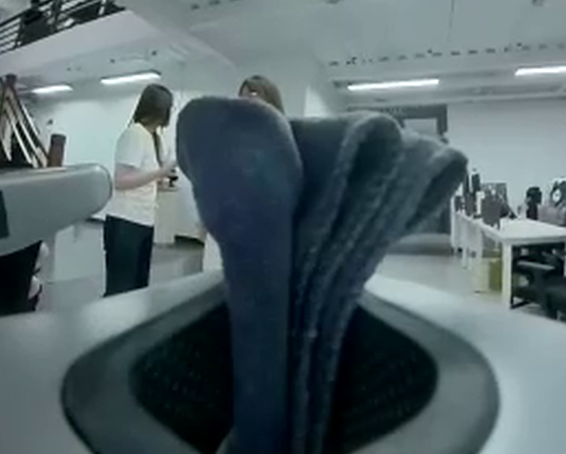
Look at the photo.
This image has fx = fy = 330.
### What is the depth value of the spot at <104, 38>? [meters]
3.401

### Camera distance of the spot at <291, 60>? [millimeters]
3783

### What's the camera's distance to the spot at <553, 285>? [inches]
76.2

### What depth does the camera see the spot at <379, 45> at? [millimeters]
3582

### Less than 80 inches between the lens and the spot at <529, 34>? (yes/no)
No.

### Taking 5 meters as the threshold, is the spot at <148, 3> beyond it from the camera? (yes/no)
No.

